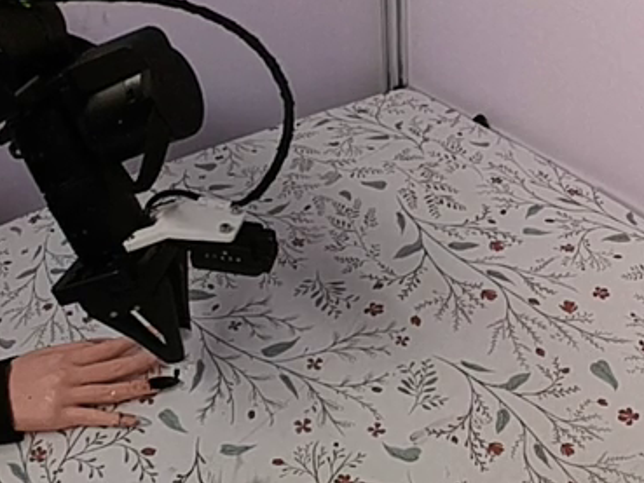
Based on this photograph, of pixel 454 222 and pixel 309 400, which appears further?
pixel 454 222

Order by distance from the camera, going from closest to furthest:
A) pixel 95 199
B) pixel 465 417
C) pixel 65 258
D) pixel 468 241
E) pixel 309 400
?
pixel 95 199 → pixel 465 417 → pixel 309 400 → pixel 468 241 → pixel 65 258

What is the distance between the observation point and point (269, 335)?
507mm

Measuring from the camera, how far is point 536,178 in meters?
0.674

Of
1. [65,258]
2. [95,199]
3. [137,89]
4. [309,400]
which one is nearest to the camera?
[137,89]

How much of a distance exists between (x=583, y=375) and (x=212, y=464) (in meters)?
0.295

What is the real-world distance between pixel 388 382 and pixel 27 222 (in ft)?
1.668

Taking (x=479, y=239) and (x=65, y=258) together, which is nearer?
(x=479, y=239)

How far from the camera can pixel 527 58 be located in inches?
27.55

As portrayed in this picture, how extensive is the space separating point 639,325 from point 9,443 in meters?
0.546

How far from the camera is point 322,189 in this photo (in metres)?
0.692

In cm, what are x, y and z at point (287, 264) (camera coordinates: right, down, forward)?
(-3.4, 2.2, 58.5)

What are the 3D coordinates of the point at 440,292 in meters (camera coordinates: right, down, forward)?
(0.108, 0.046, 0.533)

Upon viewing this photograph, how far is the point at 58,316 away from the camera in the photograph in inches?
21.68

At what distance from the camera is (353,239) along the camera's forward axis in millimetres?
609

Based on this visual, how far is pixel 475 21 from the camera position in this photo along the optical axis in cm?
75.9

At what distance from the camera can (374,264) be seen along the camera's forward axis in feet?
1.880

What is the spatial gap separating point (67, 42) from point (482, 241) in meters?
0.426

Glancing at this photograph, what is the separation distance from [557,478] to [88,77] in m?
0.396

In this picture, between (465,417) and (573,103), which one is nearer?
(465,417)

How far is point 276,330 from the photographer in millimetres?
511

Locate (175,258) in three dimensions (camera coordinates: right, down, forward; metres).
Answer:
(-0.098, 0.012, 0.392)

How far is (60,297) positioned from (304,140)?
1.582ft
